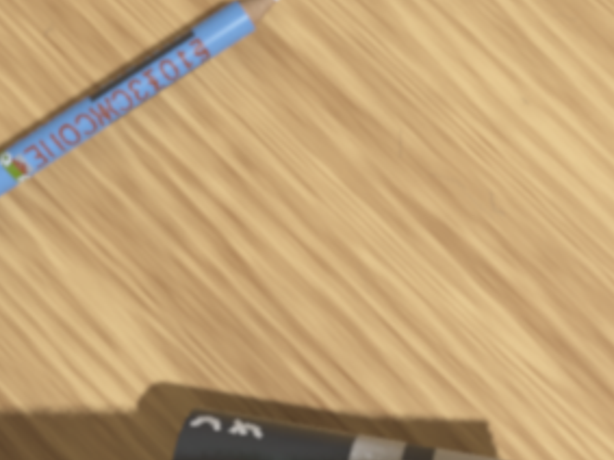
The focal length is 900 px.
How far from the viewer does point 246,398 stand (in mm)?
207

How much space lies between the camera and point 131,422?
0.211m

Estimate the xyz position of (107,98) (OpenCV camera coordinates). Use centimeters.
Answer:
(-4.5, -3.0, 22.0)

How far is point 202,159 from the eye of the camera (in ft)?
0.727

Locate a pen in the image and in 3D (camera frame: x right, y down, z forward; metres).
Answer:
(90, 116), at (-0.049, -0.026, 0.220)

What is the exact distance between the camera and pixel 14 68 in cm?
23.4

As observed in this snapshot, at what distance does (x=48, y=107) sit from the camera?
0.757 feet

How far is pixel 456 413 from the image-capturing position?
19.9 centimetres

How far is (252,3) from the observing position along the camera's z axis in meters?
0.221

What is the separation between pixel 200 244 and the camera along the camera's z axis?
217 millimetres
